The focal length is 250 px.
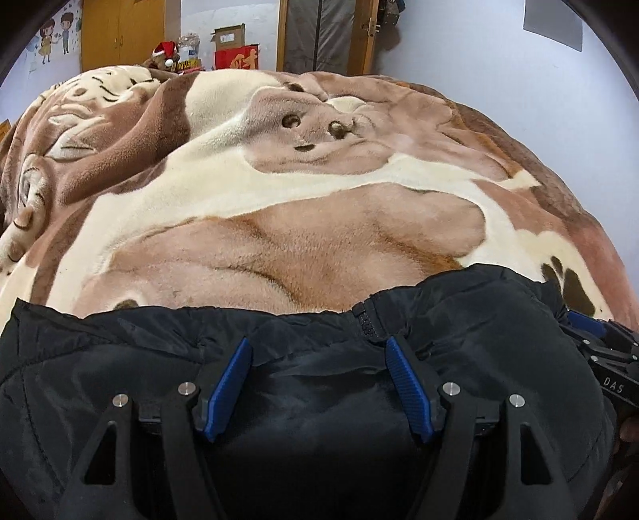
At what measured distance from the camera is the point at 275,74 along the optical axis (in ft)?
1.137

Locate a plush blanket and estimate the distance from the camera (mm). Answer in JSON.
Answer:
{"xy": [304, 191], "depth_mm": 247}

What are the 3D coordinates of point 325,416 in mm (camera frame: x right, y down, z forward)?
(4, 63, 96)

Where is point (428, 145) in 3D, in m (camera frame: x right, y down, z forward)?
(0.202, -0.232, 0.363)

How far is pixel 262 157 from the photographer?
1.003 feet

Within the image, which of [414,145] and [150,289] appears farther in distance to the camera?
[414,145]

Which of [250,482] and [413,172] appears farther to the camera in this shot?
[413,172]

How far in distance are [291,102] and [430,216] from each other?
0.942 feet

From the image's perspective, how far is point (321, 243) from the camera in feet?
0.647

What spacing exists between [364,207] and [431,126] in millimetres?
398

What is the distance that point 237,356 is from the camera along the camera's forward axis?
0.098 meters

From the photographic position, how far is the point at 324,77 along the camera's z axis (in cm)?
41.6

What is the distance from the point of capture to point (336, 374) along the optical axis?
11.7cm

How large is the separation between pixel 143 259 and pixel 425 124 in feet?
1.871

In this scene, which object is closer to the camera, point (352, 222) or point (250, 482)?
point (250, 482)

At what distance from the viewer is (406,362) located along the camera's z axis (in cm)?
9.4

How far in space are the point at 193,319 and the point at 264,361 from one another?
5.7 cm

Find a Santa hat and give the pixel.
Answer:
[164,52]

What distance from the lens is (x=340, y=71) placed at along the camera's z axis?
6.904 feet
